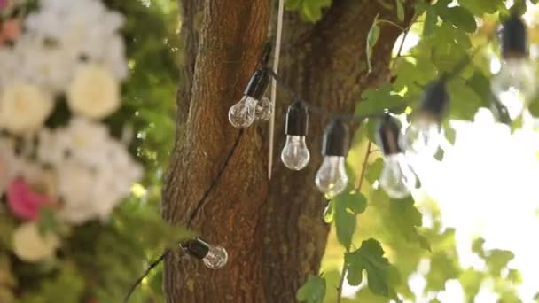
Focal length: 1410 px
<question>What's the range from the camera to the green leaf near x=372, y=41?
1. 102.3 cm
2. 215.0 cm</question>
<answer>2</answer>
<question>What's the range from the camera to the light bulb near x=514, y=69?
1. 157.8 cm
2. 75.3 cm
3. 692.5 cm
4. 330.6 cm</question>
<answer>1</answer>
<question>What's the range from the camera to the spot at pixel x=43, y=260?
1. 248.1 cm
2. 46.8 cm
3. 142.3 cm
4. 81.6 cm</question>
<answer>3</answer>
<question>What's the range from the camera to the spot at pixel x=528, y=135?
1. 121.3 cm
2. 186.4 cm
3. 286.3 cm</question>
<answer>3</answer>
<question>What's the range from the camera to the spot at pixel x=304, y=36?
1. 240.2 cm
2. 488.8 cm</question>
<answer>1</answer>
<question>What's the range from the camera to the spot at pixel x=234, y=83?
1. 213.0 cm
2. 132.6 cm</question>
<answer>1</answer>
